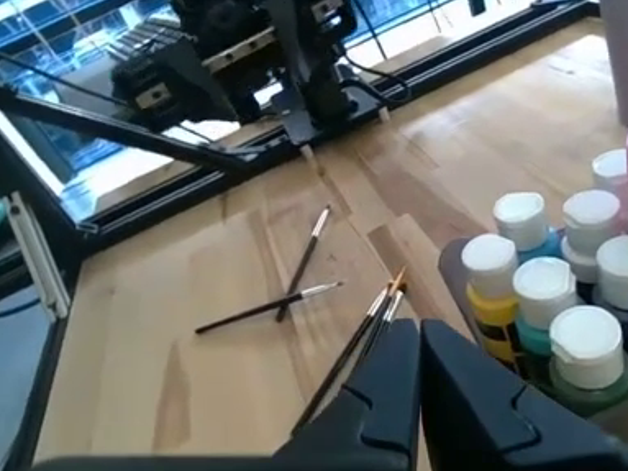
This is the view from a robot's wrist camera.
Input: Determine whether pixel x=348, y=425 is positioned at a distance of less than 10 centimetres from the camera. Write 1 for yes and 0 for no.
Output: 1
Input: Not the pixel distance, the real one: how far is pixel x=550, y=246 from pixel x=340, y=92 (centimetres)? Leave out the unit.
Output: 43.5
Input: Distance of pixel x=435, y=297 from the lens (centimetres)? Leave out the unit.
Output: 39.4
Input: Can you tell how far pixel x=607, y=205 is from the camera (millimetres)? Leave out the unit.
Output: 248
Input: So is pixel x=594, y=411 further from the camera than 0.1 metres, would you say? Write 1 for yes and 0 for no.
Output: 1
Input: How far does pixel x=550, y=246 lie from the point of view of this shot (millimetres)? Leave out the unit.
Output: 277
